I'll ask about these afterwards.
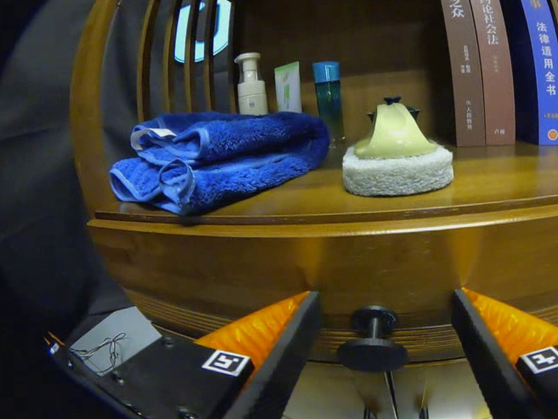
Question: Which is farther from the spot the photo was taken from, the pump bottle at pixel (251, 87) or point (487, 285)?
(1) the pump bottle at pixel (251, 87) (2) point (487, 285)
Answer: 1

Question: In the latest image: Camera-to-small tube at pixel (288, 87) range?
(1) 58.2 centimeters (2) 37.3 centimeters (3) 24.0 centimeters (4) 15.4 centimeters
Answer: 2

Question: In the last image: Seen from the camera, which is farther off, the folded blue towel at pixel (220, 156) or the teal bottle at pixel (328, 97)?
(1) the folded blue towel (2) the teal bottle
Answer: 2

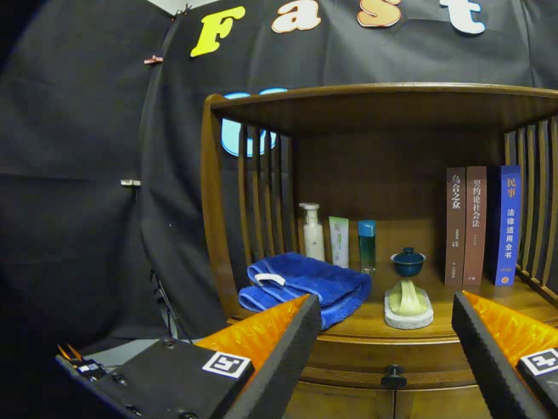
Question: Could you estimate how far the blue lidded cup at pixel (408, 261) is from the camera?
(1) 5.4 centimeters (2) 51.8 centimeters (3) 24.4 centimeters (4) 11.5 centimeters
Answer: 2

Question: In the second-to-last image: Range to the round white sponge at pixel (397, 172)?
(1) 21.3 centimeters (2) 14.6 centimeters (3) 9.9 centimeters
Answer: 2

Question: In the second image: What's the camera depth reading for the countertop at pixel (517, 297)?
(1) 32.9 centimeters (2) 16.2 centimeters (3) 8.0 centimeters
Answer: 1

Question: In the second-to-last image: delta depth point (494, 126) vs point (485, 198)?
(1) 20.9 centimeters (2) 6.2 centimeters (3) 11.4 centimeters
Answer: 3

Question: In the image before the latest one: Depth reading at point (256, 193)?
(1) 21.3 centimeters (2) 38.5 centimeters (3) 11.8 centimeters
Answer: 1

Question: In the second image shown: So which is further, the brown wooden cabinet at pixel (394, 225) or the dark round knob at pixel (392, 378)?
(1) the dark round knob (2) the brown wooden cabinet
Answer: 2

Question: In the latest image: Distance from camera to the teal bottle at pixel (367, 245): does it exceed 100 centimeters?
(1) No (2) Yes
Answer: 1

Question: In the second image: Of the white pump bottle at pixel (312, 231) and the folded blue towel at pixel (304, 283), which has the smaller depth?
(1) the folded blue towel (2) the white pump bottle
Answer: 1

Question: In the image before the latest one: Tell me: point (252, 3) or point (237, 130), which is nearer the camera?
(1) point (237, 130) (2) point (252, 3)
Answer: 1

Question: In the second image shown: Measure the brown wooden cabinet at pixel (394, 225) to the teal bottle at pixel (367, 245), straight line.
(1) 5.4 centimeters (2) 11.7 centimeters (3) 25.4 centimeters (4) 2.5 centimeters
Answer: 2

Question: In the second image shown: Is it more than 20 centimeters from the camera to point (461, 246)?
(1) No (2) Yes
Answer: 2

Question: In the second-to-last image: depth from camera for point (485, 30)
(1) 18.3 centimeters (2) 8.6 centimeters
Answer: 1

